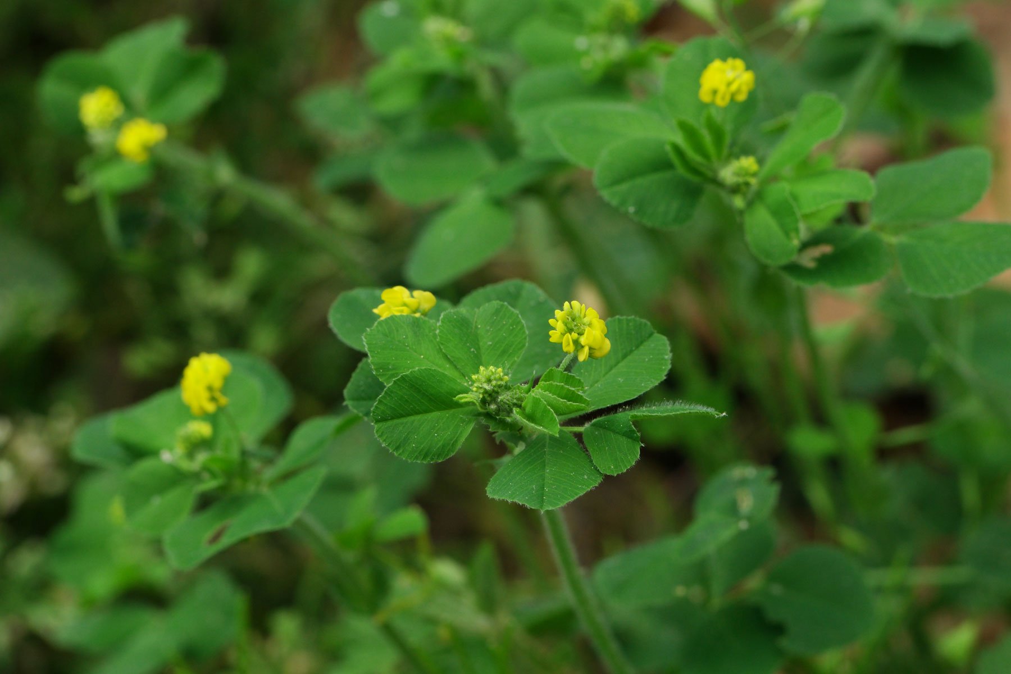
How far is the small yellow floret near (205, 383) from me, looking through this camera? A rough figure will do. Say it as you would aloud. twelve centimetres
Report the depth value at the young leaf near (238, 518). A rough figure will do. Say it as you would aloud. twelve centimetres
Straight-line distance, the green plant stem near (269, 205) to the young leaf near (238, 518)? A rough figure will do. Say it as you would aloud. five centimetres
How far away does the green plant stem near (269, 205) sit from the point where this was shot? A rough figure will do. Say it as you would aloud. sixteen centimetres
